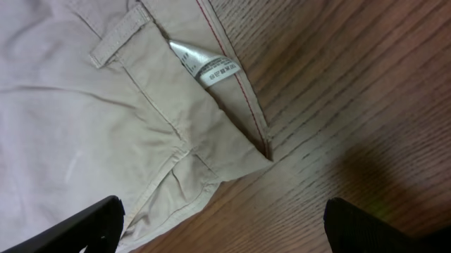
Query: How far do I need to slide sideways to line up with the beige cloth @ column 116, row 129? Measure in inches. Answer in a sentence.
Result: The side offset from the fingertips to the beige cloth @ column 116, row 129 works out to 3.6 in to the left.
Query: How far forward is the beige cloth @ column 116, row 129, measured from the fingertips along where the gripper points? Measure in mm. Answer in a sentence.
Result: The approach-axis offset between the TCP and the beige cloth @ column 116, row 129 is 103 mm.
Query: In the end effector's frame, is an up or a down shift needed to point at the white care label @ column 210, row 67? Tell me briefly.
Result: You'd move up.
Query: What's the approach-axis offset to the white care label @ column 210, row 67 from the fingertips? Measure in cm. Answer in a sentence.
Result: In the gripper's forward direction, the gap from the tips to the white care label @ column 210, row 67 measures 8.0 cm.
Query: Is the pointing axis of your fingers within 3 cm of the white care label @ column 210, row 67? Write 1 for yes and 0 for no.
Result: 0
